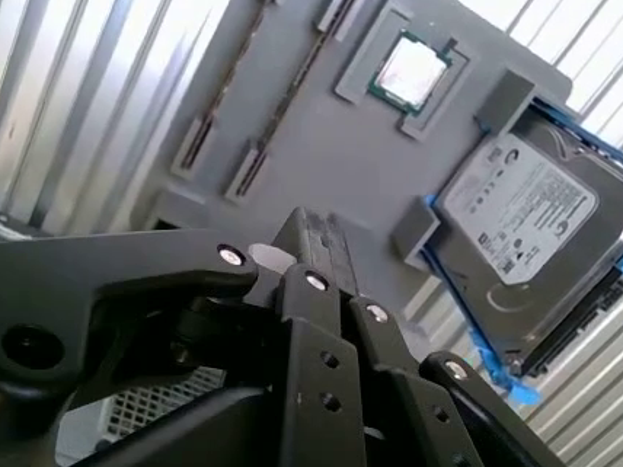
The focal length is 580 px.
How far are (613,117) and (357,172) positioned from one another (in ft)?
0.56

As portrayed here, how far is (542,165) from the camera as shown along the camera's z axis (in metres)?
0.30

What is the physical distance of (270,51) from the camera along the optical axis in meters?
0.33

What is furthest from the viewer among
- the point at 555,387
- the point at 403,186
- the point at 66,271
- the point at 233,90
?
the point at 555,387

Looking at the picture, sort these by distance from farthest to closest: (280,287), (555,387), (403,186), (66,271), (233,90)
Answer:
1. (555,387)
2. (403,186)
3. (233,90)
4. (280,287)
5. (66,271)

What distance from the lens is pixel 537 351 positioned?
26.6 cm

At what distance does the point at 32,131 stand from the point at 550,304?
30.4cm

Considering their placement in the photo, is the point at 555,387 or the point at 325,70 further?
the point at 555,387

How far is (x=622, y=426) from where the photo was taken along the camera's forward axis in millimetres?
522

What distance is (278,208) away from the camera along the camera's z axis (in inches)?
14.85

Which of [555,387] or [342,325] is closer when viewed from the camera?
[342,325]

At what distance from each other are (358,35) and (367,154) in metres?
0.07

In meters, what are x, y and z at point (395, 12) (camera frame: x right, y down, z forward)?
(0.045, -0.121, 0.322)

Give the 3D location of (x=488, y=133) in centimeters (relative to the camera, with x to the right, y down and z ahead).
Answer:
(10.9, -6.2, 36.5)

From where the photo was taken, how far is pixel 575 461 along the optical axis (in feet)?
1.76

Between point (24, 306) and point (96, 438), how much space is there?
0.746 feet

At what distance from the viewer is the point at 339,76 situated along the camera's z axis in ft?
1.12

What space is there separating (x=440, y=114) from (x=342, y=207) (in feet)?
0.28

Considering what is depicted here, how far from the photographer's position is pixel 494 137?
0.35 m

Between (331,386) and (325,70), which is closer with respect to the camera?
(331,386)

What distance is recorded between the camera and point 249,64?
33.3 cm

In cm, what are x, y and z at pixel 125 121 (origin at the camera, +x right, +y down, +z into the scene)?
(-11.3, -6.8, 34.7)

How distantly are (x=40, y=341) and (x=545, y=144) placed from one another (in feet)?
0.96
